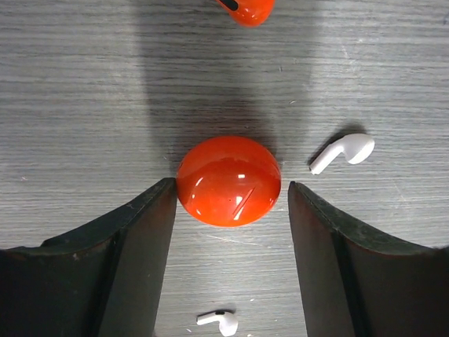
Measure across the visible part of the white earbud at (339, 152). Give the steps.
Actual span ≈ 2.8 cm
Edges: (314, 159), (374, 143)
Apparent span = √((374 - 314)² + (159 - 143)²) = 62 px
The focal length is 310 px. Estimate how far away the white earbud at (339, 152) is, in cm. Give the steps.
Distance from the camera = focal length · actual span / apparent span = 310 · 2.8 / 62 = 14.0 cm
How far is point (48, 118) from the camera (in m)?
0.13
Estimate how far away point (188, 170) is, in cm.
13.5
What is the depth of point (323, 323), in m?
0.09
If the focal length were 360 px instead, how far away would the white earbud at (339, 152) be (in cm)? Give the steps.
Distance from the camera = focal length · actual span / apparent span = 360 · 2.8 / 62 = 16.3 cm
